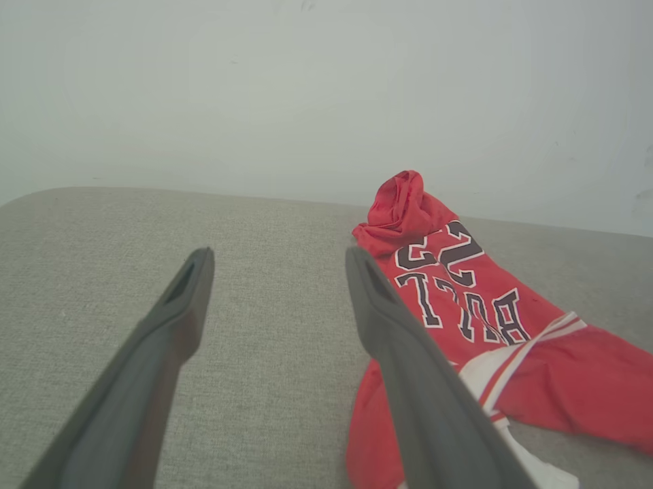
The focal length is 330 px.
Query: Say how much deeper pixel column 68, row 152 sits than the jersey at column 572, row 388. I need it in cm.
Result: 32.9
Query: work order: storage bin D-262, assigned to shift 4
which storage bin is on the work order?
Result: D-262
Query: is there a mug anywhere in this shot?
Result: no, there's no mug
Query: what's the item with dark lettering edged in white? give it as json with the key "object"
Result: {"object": "jersey"}
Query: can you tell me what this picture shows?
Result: a gripper's two grey fingers reach over a grey fabric surface where a crumpled red bulls jersey lies on the right, with a plain pale wall behind.
